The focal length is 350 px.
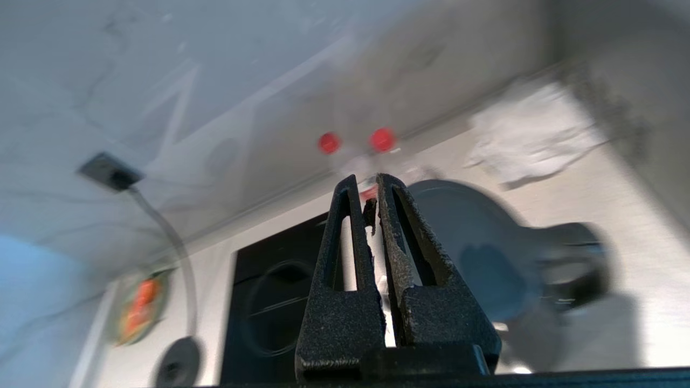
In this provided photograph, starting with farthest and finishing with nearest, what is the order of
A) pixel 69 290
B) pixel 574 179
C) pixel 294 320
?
1. pixel 69 290
2. pixel 294 320
3. pixel 574 179

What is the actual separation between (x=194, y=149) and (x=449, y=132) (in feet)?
1.62

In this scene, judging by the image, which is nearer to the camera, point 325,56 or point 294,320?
point 325,56

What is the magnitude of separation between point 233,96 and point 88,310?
809mm

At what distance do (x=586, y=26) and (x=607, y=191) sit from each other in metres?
0.23

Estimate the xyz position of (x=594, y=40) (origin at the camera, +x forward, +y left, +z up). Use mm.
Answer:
(373, -269, 168)

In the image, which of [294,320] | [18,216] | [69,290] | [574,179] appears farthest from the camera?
[69,290]

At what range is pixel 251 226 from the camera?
84.4cm

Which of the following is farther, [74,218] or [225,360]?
[74,218]

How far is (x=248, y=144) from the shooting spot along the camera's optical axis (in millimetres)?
670

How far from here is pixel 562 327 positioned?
1.388 ft

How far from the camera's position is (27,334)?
82.8cm

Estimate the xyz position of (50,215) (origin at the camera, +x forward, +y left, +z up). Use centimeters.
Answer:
(80.5, 69.2, -4.7)

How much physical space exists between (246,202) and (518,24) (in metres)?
0.63

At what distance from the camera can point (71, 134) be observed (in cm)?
62.6

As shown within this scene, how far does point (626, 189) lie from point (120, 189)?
0.90 meters

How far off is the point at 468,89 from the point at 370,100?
17.3 cm

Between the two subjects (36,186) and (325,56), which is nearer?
(325,56)

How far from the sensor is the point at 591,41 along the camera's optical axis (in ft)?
1.25

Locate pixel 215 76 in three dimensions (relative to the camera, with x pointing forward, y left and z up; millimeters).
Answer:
(551, 208, 189)

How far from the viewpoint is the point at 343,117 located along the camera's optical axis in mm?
632

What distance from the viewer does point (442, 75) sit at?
1.890 ft

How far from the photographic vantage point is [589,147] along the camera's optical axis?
51.8 cm
